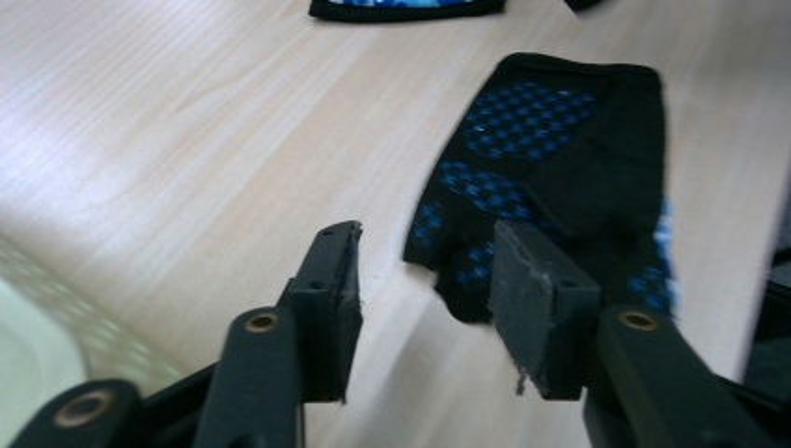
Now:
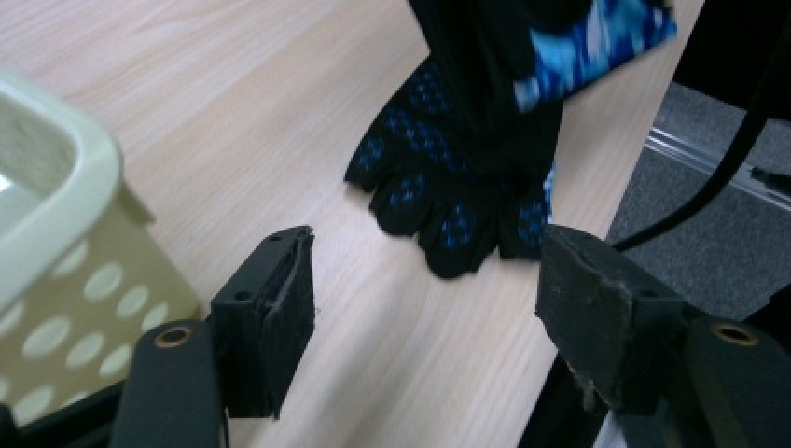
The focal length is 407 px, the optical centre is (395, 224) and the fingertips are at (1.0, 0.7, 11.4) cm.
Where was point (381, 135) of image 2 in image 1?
[438, 198]
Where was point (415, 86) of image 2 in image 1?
[471, 127]
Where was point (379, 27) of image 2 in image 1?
[423, 53]
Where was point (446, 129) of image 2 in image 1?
[517, 178]
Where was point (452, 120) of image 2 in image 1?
[523, 162]
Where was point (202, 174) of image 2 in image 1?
[249, 264]
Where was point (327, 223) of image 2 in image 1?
[389, 309]
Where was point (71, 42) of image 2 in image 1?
[119, 134]
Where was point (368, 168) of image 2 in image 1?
[428, 242]
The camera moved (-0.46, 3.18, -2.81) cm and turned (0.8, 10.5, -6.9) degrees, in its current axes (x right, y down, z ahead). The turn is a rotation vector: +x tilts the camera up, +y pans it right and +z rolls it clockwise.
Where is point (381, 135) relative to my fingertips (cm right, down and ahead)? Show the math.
In image 1: (438, 198)
Lens distortion: small
Without the rotation = (438, 198) rotated by (-0.8, -10.5, 6.9) degrees = (366, 205)
Shift in y = 205 - 135 = 70 px
Pixels from centre = 205 - 224 = -19 px
Depth = (focal length * move down - pixels from centre * move ahead) / shift = (407 * 3.18 - (-19) * (-2.81)) / 70 = (1294.26 - 53.39) / 70 = 1240.87 / 70 = 17.7 cm
Right of the camera = (x - centre x) * depth / focal length = (381 - 395) * 17.7 / 407 = -0.6 cm
Down from the camera = (y - centre y) * depth / focal length = (135 - 224) * 17.7 / 407 = -3.9 cm
From the fingertips = (right, down, depth) - fingertips = (-0.6, -3.9, 17.7) - (1.0, 0.7, 11.4) = (-1.6, -4.6, 6.3) cm
Between the fingers? no
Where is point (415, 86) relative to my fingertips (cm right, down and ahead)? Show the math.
In image 1: (471, 127)
Lens distortion: small
Without the rotation = (471, 127) rotated by (-0.8, -10.5, 6.9) degrees = (406, 140)
Shift in y = 140 - 86 = 54 px
Pixels from centre = 140 - 224 = -84 px
Depth = (focal length * move down - pixels from centre * move ahead) / shift = (407 * 3.18 - (-84) * (-2.81)) / 54 = (1294.26 - 236.04) / 54 = 1058.22 / 54 = 19.6 cm
Right of the camera = (x - centre x) * depth / focal length = (415 - 395) * 19.6 / 407 = 1.0 cm
Down from the camera = (y - centre y) * depth / focal length = (86 - 224) * 19.6 / 407 = -6.6 cm
From the fingertips = (right, down, depth) - fingertips = (1.0, -6.6, 19.6) - (1.0, 0.7, 11.4) = (0.0, -7.3, 8.2) cm
Between the fingers? no
